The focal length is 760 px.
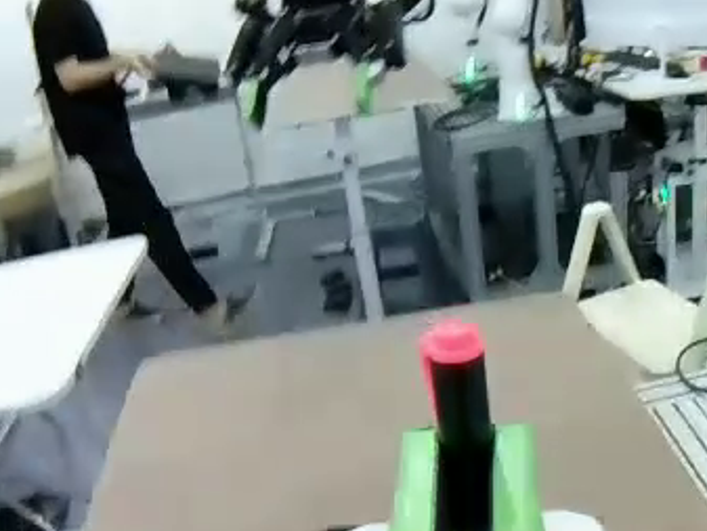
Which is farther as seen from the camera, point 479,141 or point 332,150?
point 332,150

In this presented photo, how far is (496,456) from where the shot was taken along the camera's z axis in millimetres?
134

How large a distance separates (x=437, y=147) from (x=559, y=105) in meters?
0.48

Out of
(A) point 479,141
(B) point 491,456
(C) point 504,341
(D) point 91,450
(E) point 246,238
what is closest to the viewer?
(B) point 491,456

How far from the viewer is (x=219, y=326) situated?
128.74 inches

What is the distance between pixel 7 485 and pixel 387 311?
5.145ft

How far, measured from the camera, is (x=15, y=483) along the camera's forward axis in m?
2.42

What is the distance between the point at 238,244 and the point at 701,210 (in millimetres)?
2404

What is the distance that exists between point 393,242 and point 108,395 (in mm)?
1273

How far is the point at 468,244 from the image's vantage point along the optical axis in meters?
2.55

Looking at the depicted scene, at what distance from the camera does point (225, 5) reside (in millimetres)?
4062

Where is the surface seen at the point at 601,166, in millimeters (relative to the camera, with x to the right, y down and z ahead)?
(882, -358, 2612)

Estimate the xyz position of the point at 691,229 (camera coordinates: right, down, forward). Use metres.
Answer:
(1.272, -0.139, 2.679)

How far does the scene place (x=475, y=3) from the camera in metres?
2.97

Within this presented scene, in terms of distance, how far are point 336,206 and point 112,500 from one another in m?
3.61

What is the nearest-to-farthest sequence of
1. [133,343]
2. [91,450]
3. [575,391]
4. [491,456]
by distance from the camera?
[491,456] < [575,391] < [91,450] < [133,343]

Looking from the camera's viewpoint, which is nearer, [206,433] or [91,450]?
[206,433]

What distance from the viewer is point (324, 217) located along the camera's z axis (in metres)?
4.25

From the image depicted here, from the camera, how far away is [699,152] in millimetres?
2530

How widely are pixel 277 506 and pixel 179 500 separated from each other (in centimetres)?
10.9

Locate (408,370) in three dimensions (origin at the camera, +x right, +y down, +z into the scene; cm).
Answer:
(6.4, 12.5, 90.2)

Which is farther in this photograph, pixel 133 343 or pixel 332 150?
pixel 332 150

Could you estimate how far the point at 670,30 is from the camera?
245.1 centimetres
